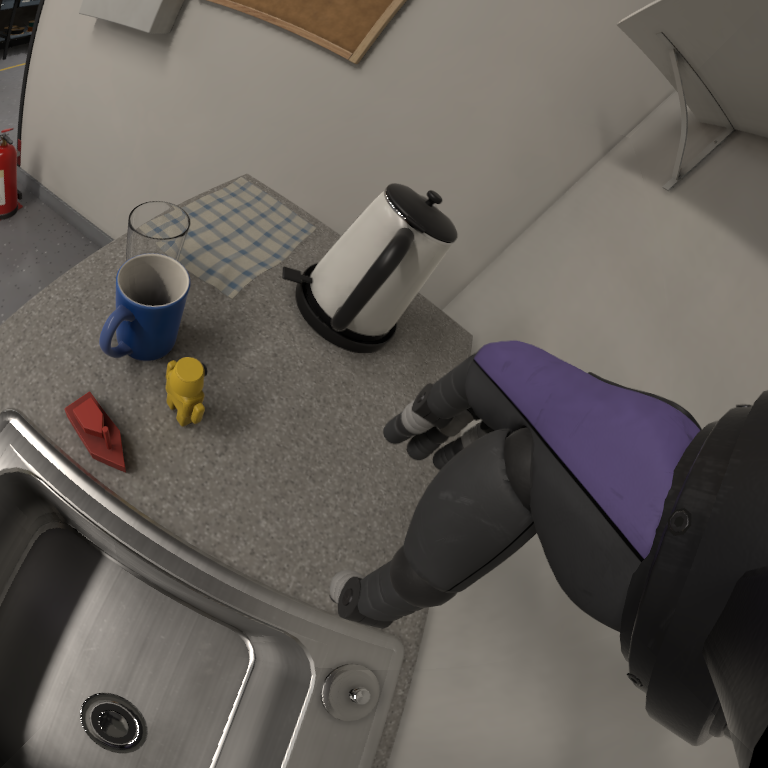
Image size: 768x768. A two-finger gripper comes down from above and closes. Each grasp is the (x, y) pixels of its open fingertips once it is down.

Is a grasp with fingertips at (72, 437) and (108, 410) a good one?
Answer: Yes

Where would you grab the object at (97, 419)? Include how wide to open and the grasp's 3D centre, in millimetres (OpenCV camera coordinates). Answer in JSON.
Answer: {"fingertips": [[92, 462], [96, 391]], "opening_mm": 77, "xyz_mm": [-285, 41, 277]}

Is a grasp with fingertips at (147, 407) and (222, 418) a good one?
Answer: No

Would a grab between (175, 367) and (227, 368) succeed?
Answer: No

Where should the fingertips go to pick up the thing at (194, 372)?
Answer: [[158, 386], [217, 401]]

